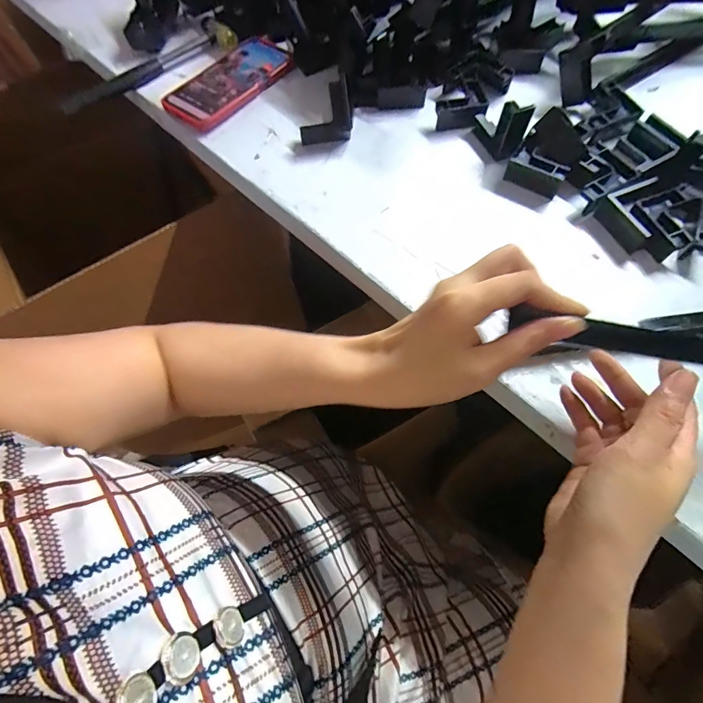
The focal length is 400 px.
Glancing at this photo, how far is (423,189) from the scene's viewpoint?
0.416m

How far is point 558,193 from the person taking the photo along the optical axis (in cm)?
40.0

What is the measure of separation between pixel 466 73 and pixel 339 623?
0.586m

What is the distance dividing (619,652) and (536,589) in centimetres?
4.5

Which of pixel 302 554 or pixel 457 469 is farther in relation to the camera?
pixel 457 469

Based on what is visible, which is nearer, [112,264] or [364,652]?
[364,652]

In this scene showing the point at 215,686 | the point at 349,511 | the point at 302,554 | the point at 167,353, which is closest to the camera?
the point at 215,686

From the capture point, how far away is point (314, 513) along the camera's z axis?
424mm

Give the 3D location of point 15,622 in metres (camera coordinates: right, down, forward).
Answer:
(-0.134, 0.108, 0.159)

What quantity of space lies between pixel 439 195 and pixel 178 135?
316 mm

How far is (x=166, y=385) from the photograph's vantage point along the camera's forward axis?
31.9 cm

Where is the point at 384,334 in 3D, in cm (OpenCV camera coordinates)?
(2.4, -1.3, 28.9)

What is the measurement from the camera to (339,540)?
0.423 m

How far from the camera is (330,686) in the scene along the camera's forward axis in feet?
1.053

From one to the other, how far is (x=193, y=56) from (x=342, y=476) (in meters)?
0.593

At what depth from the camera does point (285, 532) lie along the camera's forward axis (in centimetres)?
36.8

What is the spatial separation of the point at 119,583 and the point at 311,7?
0.592 m

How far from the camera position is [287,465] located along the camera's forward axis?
0.482 meters

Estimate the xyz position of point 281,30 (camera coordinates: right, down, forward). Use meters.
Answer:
(-0.093, -0.428, 0.531)

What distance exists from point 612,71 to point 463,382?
485mm

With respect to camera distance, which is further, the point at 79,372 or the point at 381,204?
the point at 381,204

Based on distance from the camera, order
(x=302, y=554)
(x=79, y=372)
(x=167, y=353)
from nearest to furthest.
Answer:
(x=79, y=372) → (x=167, y=353) → (x=302, y=554)

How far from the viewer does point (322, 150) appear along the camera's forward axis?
44.6 cm
